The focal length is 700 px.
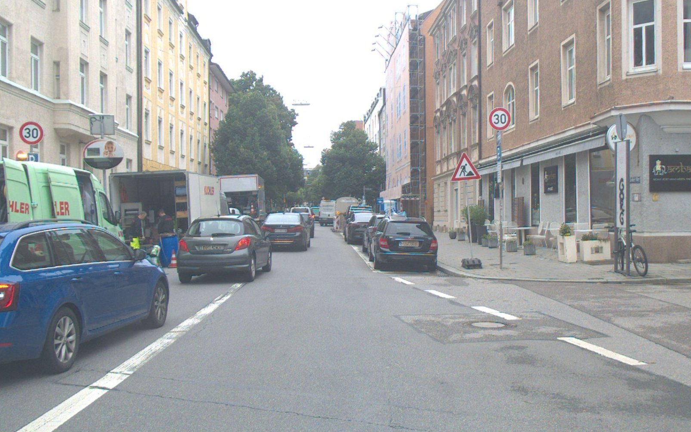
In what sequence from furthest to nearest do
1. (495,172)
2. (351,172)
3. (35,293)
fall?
(351,172), (495,172), (35,293)

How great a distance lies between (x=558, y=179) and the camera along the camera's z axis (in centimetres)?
2409

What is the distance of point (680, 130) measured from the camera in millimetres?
17658

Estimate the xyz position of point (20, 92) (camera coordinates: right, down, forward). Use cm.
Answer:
(-1195, -436, 2612)

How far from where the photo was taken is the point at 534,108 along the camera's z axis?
89.6 ft

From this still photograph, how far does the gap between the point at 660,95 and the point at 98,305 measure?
590 inches

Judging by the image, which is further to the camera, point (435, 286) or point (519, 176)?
point (519, 176)

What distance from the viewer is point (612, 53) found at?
18.4 metres

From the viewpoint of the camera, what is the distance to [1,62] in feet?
82.7

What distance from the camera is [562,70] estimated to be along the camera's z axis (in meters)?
23.6

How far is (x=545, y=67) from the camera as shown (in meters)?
25.4

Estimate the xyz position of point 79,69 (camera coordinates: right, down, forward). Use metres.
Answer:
(-11.55, -6.09, 30.77)

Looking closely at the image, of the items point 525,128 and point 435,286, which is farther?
point 525,128

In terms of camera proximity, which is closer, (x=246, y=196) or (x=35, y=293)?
(x=35, y=293)

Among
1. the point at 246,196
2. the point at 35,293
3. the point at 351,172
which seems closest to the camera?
the point at 35,293

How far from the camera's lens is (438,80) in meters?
48.2

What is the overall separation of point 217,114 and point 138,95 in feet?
110

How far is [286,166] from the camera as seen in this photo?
215 ft

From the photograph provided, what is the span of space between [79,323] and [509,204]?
26.3 meters

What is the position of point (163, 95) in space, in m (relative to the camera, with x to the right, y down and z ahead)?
(-12.81, -8.10, 49.51)

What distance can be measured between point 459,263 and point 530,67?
10617 mm

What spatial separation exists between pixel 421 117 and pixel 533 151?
31240 mm

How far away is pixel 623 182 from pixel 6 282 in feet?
44.4
